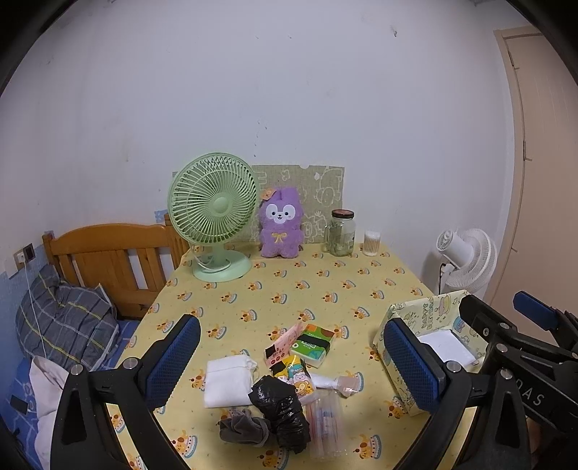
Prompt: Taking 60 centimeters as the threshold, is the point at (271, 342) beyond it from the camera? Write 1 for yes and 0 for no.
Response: 0

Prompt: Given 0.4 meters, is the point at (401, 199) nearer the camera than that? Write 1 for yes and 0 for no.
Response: 0

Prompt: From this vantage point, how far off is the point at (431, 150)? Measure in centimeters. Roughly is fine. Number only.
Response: 69

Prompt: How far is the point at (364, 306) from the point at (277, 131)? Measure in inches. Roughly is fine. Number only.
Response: 23

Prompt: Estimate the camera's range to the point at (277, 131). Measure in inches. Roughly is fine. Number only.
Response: 25

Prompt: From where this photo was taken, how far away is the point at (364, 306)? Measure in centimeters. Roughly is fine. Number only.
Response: 47

